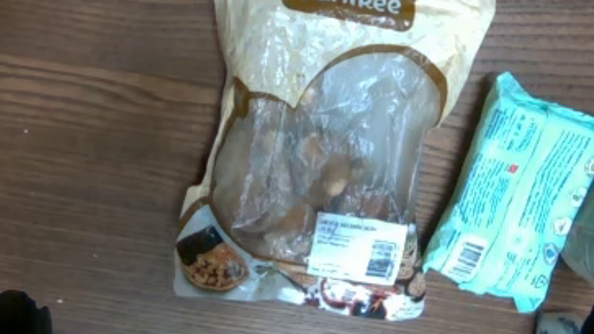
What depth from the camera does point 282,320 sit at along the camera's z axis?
33.5 centimetres

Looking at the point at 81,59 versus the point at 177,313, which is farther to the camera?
the point at 177,313

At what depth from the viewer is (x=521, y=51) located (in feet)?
1.016

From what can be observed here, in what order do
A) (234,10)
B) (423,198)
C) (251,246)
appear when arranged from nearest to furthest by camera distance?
(234,10) < (251,246) < (423,198)

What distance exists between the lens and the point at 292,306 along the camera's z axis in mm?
333

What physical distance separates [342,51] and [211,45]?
0.079 meters

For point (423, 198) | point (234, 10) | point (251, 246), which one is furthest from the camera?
point (423, 198)

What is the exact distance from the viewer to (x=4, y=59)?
30.1 centimetres

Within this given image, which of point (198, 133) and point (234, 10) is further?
point (198, 133)

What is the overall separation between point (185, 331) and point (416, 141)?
18.2 centimetres

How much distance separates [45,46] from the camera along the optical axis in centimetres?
30.1

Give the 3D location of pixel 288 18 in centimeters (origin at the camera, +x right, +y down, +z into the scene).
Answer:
(-0.4, -7.6, 27.0)

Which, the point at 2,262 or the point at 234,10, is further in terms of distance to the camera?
the point at 2,262

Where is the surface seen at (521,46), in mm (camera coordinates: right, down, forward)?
(133, -71, 309)

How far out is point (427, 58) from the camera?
0.280 meters

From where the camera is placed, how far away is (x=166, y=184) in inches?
12.48

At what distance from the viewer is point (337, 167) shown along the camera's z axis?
11.25 inches

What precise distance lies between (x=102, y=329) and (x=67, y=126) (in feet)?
0.414

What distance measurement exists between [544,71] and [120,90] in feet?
0.821

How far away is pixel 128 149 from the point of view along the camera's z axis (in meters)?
0.313

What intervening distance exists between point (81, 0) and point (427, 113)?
8.07 inches

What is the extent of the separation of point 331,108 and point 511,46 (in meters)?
0.119

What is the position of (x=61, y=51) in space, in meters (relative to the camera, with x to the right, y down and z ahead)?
(-0.135, -0.067, 0.302)
